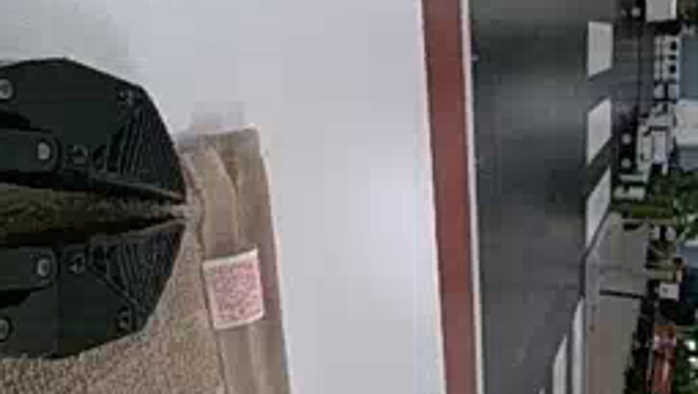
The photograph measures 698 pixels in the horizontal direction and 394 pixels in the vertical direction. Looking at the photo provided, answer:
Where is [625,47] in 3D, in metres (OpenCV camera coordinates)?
(4.160, -2.245, 8.710)

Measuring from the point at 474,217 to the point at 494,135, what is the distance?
557 millimetres

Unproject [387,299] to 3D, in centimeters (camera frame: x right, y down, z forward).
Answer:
(2.5, 6.5, 37.4)

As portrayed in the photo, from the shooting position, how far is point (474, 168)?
3.058 metres

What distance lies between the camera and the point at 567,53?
5.042 m

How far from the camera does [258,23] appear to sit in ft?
0.854

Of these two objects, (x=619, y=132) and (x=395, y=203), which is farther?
(x=619, y=132)

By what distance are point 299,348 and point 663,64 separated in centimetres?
1552.4

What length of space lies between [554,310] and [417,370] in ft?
16.321

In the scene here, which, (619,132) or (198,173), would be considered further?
(619,132)

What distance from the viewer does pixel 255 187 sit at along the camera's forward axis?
9.18 inches

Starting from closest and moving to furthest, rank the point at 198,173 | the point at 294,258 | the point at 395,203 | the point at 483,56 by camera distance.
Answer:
1. the point at 198,173
2. the point at 294,258
3. the point at 395,203
4. the point at 483,56

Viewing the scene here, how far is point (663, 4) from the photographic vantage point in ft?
29.230

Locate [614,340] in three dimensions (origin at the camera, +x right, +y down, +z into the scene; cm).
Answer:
(400.6, 216.9, 866.9)

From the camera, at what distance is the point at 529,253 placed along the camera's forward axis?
13.740 ft

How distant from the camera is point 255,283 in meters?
0.234

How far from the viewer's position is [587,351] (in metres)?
6.570

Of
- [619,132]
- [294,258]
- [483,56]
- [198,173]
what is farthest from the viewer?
[619,132]

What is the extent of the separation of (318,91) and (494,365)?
3.524 m

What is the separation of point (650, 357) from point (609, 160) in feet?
20.141

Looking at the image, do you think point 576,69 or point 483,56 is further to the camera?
point 576,69

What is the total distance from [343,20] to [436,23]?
237.7 centimetres

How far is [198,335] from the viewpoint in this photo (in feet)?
0.724
